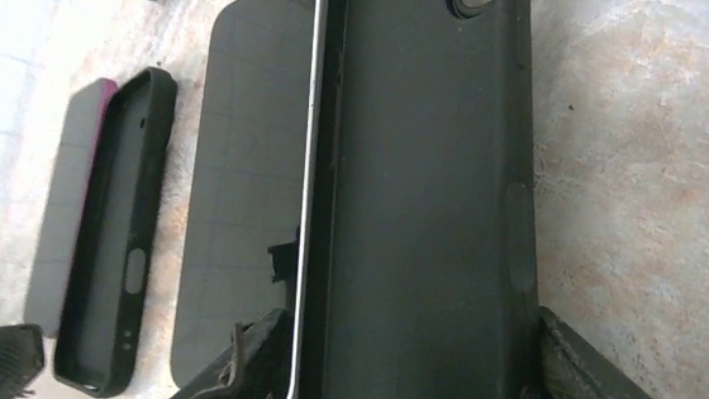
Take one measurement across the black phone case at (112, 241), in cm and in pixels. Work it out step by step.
Real span: about 15.1 cm
Endpoints: (89, 394), (139, 74)
Span in pixels = sqrt((139 - 89)^2 + (394 - 74)^2) = 324 px
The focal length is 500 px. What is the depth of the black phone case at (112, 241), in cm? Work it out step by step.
Depth = focal length * real span / span in pixels = 500 * 15.1 / 324 = 23.3 cm
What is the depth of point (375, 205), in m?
0.13
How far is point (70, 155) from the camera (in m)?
0.30
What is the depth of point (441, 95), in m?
0.13
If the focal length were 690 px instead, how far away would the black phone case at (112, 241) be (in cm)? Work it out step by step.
Depth = focal length * real span / span in pixels = 690 * 15.1 / 324 = 32.2 cm
